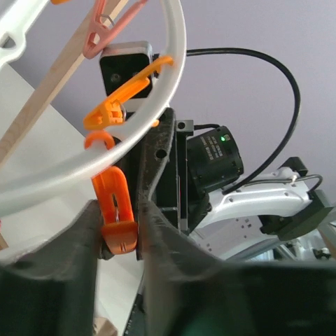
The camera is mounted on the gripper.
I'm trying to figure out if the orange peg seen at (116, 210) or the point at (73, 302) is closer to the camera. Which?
point at (73, 302)
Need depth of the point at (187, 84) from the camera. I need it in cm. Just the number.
81.8
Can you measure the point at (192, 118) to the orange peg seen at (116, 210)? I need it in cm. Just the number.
74.7
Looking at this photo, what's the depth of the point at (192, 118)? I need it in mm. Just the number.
861
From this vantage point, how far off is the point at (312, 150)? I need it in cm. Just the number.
83.7
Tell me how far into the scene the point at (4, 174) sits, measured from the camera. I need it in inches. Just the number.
23.6
